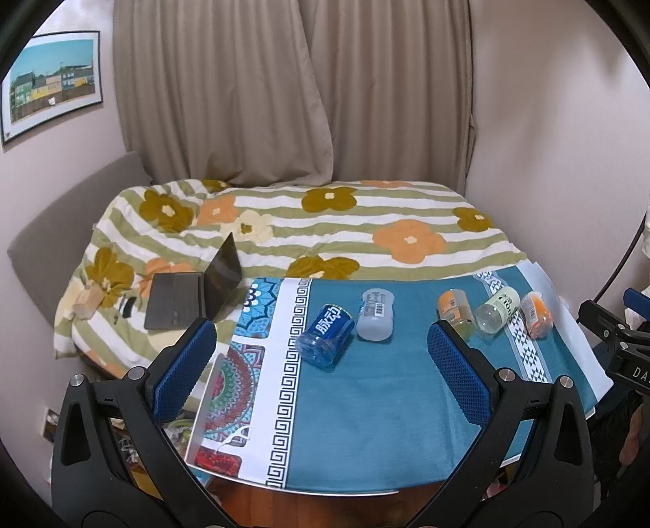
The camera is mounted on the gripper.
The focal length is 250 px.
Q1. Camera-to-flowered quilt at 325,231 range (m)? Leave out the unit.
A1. 1.008

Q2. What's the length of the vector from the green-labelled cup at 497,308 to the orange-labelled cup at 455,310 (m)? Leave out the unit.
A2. 0.087

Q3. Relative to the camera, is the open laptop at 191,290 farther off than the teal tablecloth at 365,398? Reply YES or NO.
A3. YES.

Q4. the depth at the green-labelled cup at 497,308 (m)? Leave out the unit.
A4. 0.352

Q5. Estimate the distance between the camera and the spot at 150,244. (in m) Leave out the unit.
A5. 0.887

